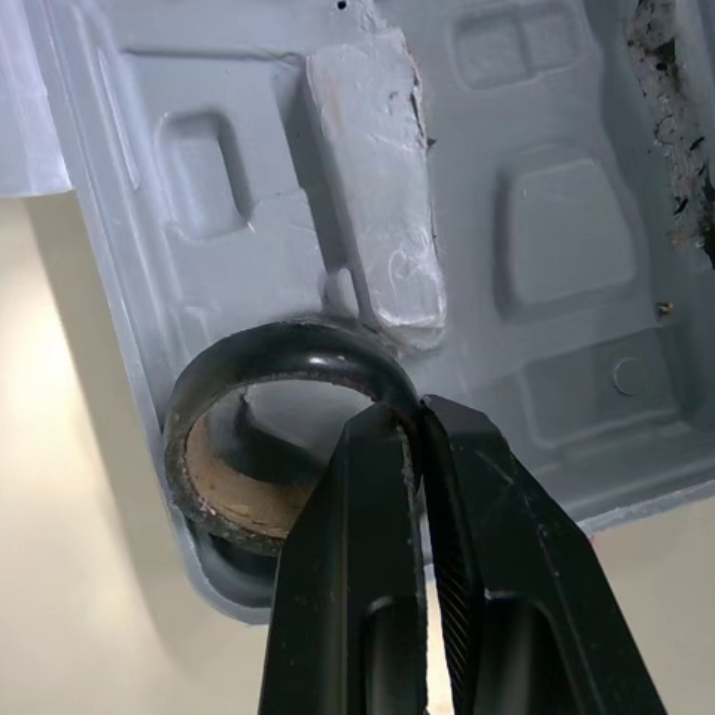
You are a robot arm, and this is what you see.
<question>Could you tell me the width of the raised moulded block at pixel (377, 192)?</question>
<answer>Approx. 0.6 in.</answer>
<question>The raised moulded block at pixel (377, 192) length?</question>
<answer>Approx. 2.3 in.</answer>
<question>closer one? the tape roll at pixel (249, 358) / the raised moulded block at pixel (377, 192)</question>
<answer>The tape roll.</answer>
